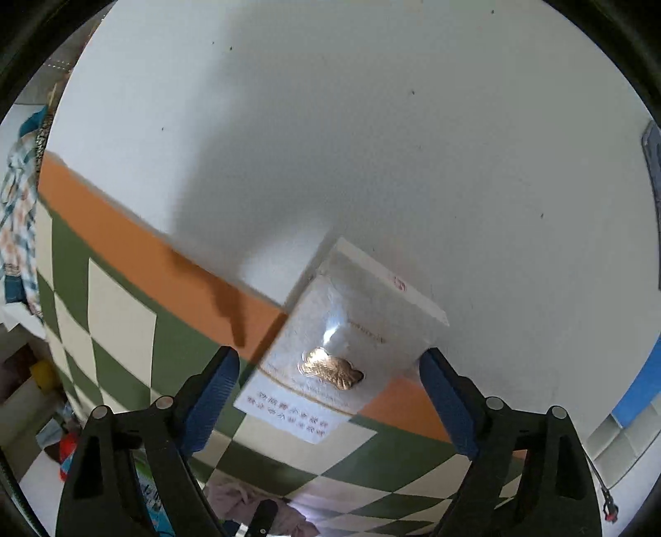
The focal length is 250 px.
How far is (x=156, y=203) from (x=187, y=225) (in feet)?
0.077

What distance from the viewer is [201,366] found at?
129 mm

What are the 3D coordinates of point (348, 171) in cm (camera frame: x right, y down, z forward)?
(0.8, -4.2, 9.1)

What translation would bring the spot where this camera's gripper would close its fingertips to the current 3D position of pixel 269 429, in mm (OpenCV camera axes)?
(-39, 59, 11)

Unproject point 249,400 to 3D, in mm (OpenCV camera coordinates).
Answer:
(-42, 63, 120)

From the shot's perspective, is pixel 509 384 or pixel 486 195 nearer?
pixel 486 195

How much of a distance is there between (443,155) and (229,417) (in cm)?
18.7

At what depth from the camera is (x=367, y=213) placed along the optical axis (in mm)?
95

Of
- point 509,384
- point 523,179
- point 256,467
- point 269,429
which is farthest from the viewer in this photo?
point 256,467

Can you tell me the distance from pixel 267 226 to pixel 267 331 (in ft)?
0.160

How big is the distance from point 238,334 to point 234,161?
0.080m

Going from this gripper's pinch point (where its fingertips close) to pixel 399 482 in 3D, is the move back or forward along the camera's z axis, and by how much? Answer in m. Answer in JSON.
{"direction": "forward", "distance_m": 0.026}

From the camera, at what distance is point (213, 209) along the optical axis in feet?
0.325

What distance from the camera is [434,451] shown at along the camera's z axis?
0.455ft

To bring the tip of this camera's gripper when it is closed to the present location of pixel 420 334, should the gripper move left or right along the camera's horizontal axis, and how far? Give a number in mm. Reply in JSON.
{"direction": "right", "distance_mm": 37}

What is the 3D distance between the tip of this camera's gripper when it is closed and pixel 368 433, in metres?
0.061

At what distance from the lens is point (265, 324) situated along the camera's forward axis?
11.5 centimetres

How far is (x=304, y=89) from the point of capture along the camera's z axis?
8.0cm

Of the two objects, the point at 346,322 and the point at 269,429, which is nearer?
the point at 346,322

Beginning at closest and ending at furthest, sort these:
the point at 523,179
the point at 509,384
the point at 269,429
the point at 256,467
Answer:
1. the point at 523,179
2. the point at 509,384
3. the point at 269,429
4. the point at 256,467

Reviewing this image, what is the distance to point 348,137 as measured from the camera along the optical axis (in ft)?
0.283

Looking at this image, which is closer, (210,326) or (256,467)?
(210,326)

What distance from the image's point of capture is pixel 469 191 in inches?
3.46

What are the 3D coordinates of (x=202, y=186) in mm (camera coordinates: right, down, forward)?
(-55, -41, 96)

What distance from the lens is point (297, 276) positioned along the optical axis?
0.347 feet

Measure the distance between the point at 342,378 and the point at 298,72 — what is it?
0.135 m

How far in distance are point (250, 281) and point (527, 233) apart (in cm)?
13.0
